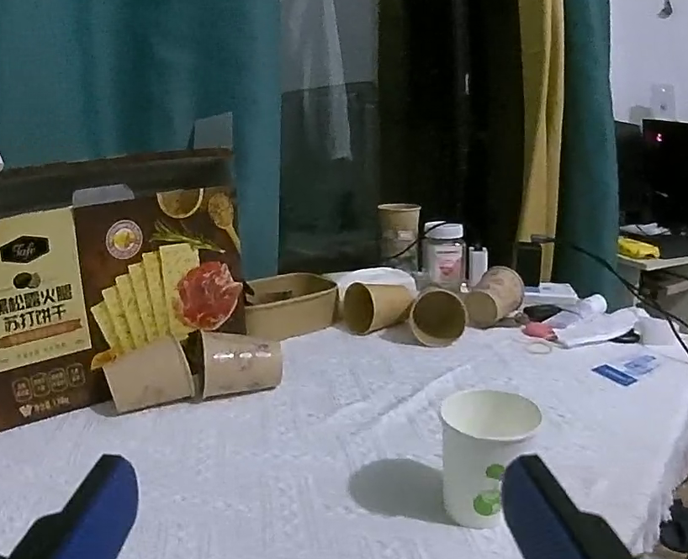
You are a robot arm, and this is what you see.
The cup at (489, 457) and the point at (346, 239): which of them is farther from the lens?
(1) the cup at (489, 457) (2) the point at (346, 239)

2

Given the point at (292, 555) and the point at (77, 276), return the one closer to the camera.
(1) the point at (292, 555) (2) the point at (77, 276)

1

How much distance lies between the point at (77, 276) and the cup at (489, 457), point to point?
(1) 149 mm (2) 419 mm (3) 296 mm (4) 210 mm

2

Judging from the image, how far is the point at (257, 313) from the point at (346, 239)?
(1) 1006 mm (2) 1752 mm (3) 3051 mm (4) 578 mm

1

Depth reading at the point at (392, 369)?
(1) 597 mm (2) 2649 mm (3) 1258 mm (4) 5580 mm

1

